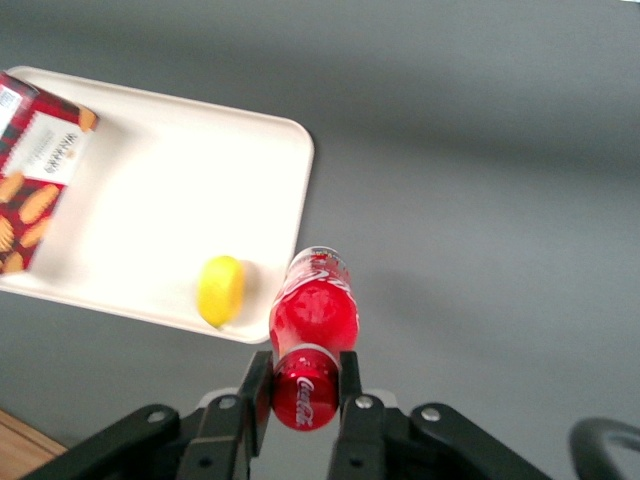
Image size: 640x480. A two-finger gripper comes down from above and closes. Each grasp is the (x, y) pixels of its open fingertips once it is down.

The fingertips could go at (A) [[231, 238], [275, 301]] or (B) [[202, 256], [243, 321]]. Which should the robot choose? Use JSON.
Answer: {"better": "B", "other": "slips"}

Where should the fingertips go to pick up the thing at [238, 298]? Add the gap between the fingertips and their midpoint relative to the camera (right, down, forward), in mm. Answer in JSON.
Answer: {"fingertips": [[195, 287], [250, 293]], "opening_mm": 65, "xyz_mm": [-119, 59, 450]}

